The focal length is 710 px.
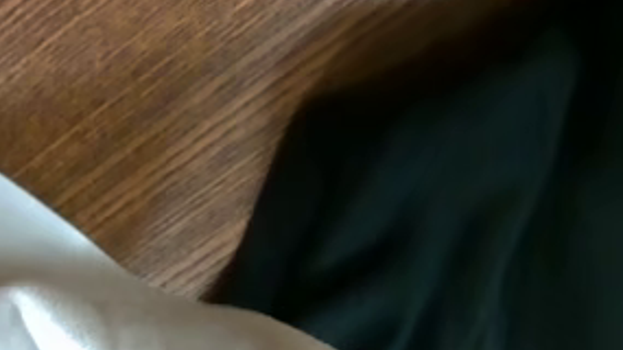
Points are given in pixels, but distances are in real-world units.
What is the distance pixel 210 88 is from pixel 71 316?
0.055m

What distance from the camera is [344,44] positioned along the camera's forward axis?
156mm

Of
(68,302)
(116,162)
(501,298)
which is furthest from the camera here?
(501,298)

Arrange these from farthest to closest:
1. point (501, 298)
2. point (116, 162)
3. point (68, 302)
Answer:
point (501, 298), point (116, 162), point (68, 302)

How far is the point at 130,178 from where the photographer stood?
15.4cm

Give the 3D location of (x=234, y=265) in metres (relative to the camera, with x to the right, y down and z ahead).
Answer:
(-0.018, 0.022, 0.169)

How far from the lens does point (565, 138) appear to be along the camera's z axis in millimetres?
154

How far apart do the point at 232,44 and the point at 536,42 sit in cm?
6.3

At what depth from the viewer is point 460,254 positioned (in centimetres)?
16.3

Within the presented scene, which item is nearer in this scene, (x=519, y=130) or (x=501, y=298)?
(x=519, y=130)

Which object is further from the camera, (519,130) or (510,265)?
(510,265)

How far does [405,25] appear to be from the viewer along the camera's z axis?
15.8 cm

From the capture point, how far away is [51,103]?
144 mm

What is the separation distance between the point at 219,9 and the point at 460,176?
2.36 inches

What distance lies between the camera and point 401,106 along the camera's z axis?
0.494 ft

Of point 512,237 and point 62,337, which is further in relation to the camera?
point 512,237

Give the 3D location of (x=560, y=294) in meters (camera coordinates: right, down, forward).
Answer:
(0.062, 0.030, 0.174)

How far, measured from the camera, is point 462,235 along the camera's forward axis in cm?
16.0

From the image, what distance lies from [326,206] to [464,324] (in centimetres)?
4.7

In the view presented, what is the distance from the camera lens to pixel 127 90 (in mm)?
147

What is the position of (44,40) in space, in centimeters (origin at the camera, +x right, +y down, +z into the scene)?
(-5.1, -2.6, 13.9)

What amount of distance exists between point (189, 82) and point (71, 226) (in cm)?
3.9

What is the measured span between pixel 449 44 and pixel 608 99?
36 millimetres
